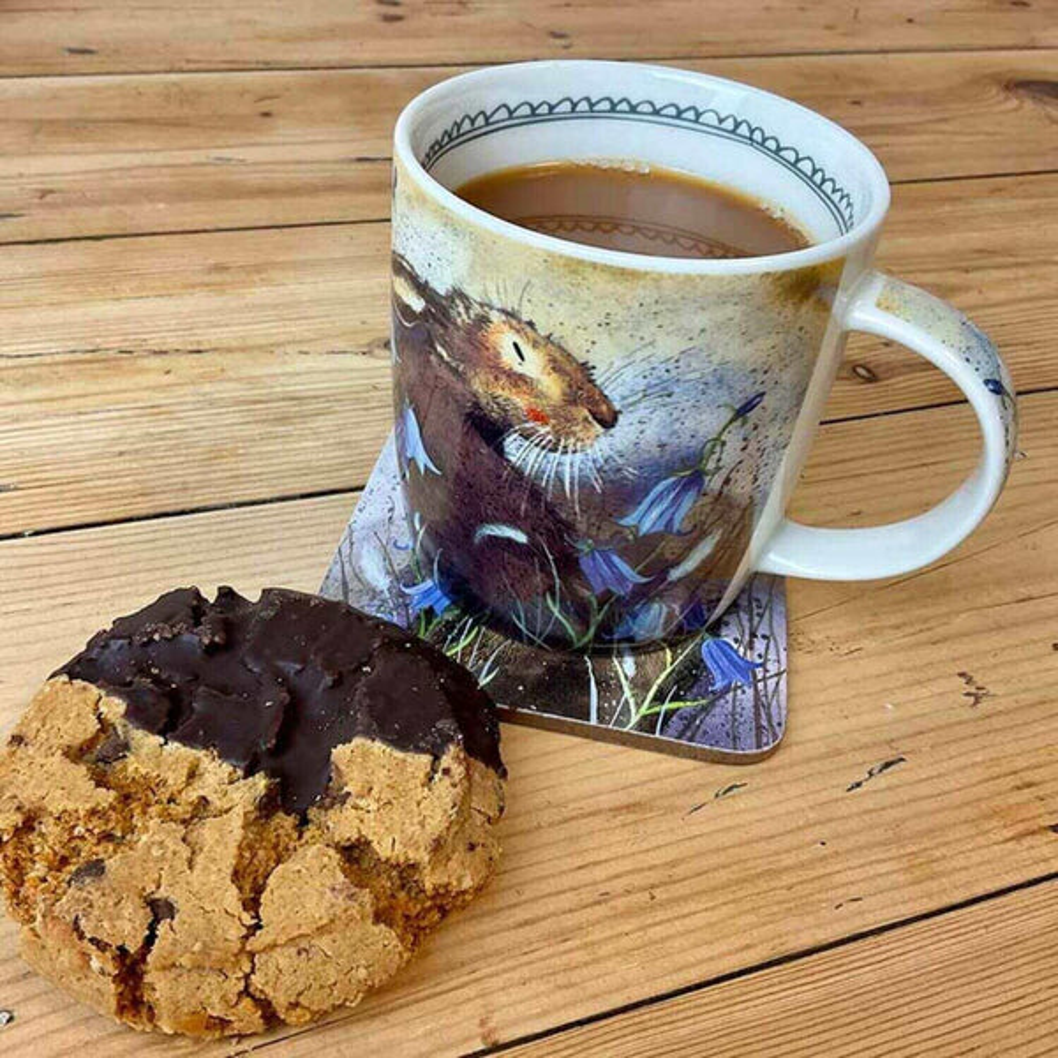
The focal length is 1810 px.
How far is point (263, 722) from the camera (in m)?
0.299
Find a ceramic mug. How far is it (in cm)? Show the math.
Location: (642, 358)
Edge pixels: (425, 94), (822, 575)
Span in pixels = √((822 - 425)² + (575 - 94)²) = 624 px
Physical span ≈ 10.8 cm
Depth = focal length · physical span / span in pixels = 1810 · 10.8 / 624 = 31.3 cm
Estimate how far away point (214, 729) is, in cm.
29.8
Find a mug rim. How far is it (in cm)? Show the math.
Location: (623, 256)
Edge pixels: (394, 143), (884, 217)
Span in pixels = √((884 - 394)² + (217 - 143)²) = 496 px
Physical span ≈ 8.0 cm
Depth = focal length · physical span / span in pixels = 1810 · 8.0 / 496 = 29.2 cm
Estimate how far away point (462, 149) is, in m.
0.333
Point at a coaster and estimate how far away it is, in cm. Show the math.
Location: (575, 686)
Edge pixels: (332, 563), (783, 722)
Span in pixels = √((783 - 332)² + (722 - 563)²) = 478 px
Physical span ≈ 9.1 cm
Depth = focal length · physical span / span in pixels = 1810 · 9.1 / 478 = 34.5 cm
